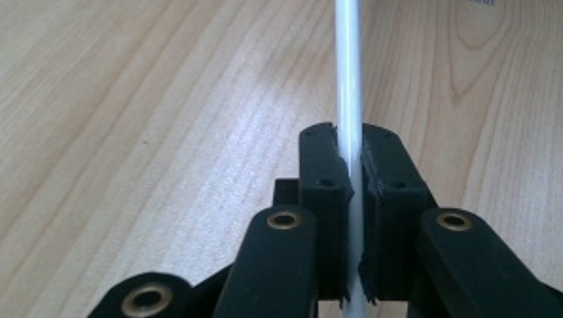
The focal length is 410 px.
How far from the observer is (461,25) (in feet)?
0.587

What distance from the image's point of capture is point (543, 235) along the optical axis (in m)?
0.134

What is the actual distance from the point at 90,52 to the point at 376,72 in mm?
119

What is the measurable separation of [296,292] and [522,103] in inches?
5.68

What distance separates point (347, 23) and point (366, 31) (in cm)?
7.5

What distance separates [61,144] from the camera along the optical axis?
0.158m

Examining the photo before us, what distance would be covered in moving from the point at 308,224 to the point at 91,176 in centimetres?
10.4

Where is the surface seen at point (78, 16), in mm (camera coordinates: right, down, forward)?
(-88, -62, 188)

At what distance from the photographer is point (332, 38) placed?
17.7cm

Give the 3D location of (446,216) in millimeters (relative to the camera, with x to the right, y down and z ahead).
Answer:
(31, 11, 76)

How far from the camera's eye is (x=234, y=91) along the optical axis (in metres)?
0.166

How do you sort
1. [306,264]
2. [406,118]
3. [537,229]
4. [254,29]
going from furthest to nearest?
[254,29]
[406,118]
[537,229]
[306,264]

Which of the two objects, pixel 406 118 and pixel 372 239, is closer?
pixel 372 239

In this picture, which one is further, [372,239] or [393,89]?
[393,89]

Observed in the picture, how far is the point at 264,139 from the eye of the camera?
0.156 metres

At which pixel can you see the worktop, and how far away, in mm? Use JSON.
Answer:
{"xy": [107, 80], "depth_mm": 171}

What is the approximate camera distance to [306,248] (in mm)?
69

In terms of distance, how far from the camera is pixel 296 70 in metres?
0.170
